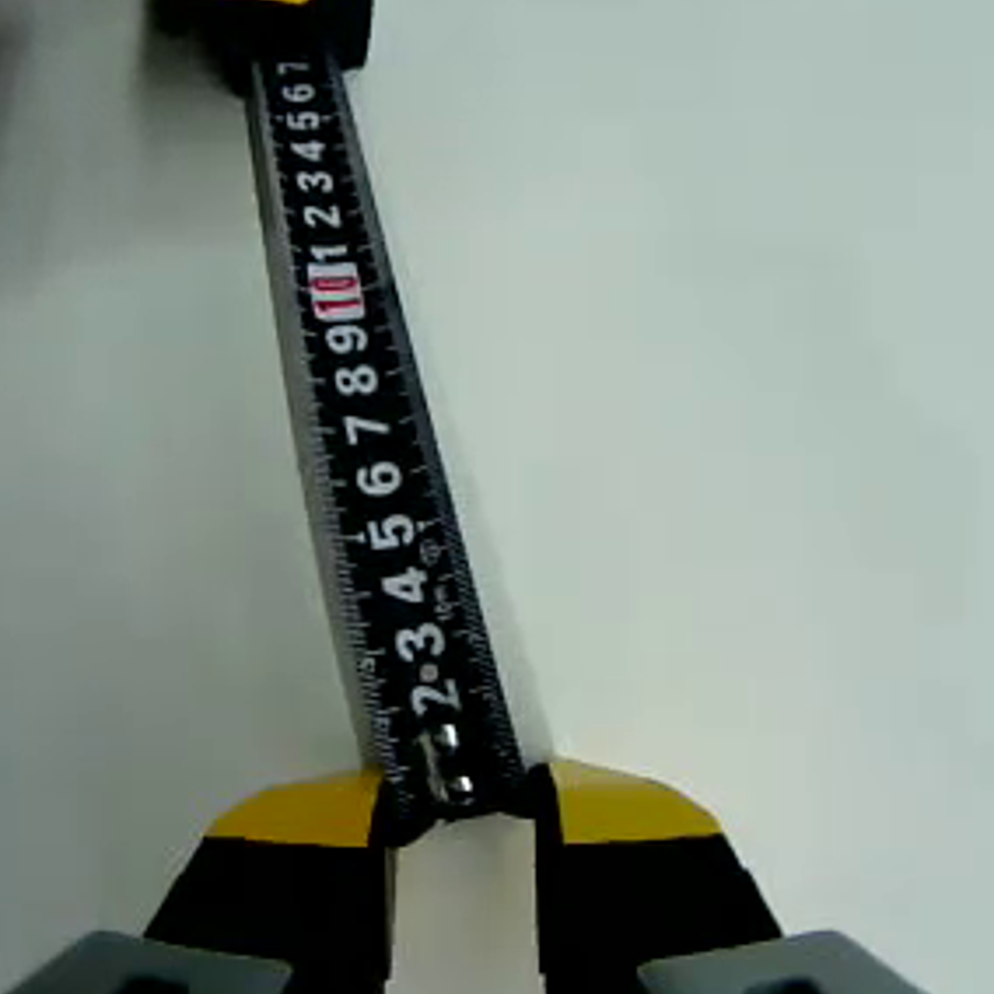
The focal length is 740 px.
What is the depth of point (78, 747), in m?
0.13
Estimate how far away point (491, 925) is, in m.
0.12
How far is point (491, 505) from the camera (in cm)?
14.4
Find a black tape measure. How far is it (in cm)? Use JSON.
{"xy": [393, 554], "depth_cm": 12.5}
